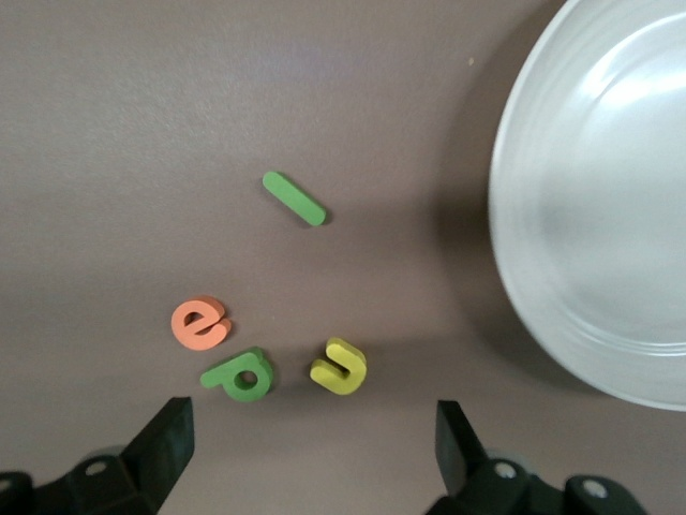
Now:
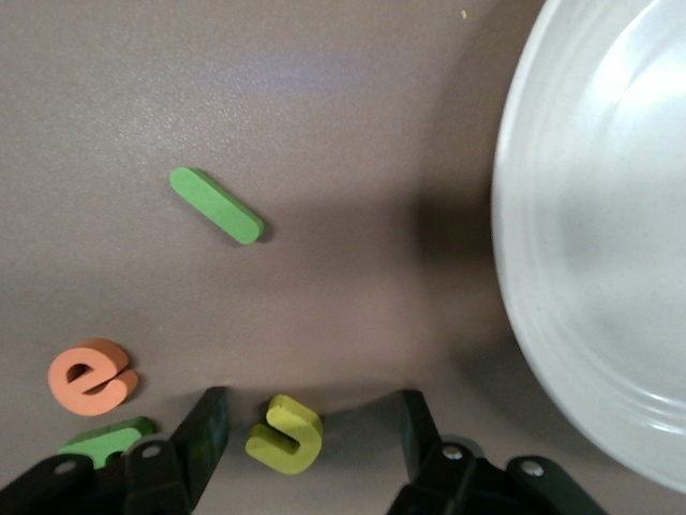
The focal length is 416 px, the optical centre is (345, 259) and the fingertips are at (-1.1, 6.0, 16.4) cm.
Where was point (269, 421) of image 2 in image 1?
[328, 354]
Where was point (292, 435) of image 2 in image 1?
[344, 365]
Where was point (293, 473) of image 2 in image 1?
[344, 394]
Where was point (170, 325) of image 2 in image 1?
[256, 286]
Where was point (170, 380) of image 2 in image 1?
[255, 326]
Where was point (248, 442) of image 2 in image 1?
[312, 371]
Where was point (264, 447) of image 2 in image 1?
[324, 374]
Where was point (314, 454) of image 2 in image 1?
[360, 379]
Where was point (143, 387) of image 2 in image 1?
[234, 331]
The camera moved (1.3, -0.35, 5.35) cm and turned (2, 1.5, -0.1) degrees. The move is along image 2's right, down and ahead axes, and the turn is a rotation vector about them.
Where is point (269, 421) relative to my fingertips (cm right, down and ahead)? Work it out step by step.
Same point in image 1: (328, 354)
Lens distortion: small
Without the rotation = (328, 354) rotated by (-2, -1.5, 0.1) degrees = (317, 370)
Disparity in y = 370 − 421 = -51 px
Pixels from centre = 370 − 259 = 111 px
Depth = (focal length × move down − pixels from centre × move ahead) ÷ disparity = (416 × (-0.35) − 111 × 5.35) ÷ (-51) = (-145.6 − 593.85) ÷ (-51) = -739.45 ÷ (-51) = 14.5 cm
Right of the camera = (x − centre x) × depth ÷ focal length = (269 − 345) × 14.5 ÷ 416 = -2.6 cm
Down from the camera = (y − centre y) × depth ÷ focal length = (421 − 259) × 14.5 ÷ 416 = 5.6 cm
Offset = (right, down, depth) − fingertips = (-2.6, 5.6, 14.5) − (-1.1, 6.0, 16.4) = (-1.5, -0.4, -1.9) cm
If I closed now, would that point be between the fingertips? yes
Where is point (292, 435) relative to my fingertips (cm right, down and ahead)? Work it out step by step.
Same point in image 1: (344, 365)
Lens distortion: small
Without the rotation = (344, 365) rotated by (-2, -1.5, 0.1) degrees = (333, 381)
Disparity in y = 381 − 435 = -54 px
Pixels from centre = 381 − 259 = 122 px
Depth = (focal length × move down − pixels from centre × move ahead) ÷ disparity = (416 × (-0.35) − 122 × 5.35) ÷ (-54) = (-145.6 − 652.7) ÷ (-54) = -798.3 ÷ (-54) = 14.8 cm
Right of the camera = (x − centre x) × depth ÷ focal length = (292 − 345) × 14.8 ÷ 416 = -1.9 cm
Down from the camera = (y − centre y) × depth ÷ focal length = (435 − 259) × 14.8 ÷ 416 = 6.3 cm
Offset = (right, down, depth) − fingertips = (-1.9, 6.3, 14.8) − (-1.1, 6.0, 16.4) = (-0.8, 0.3, -1.6) cm
If I closed now, would that point be between the fingertips? yes
